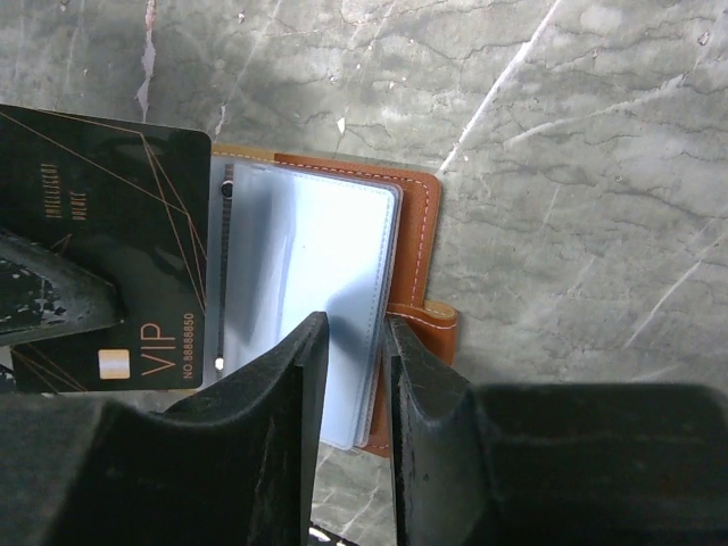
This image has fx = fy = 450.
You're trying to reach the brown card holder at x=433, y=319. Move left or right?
right
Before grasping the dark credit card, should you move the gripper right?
No
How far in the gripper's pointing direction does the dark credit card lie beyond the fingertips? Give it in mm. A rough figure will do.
10
